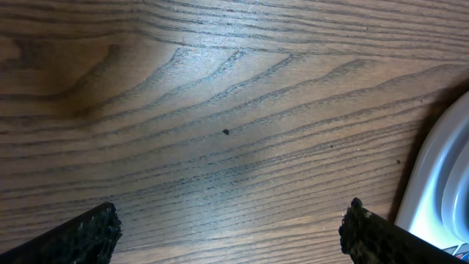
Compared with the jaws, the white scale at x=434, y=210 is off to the right.
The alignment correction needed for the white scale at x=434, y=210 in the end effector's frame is 16.9 cm to the right and 7.5 cm down.
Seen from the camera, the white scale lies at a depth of 20.0 cm.
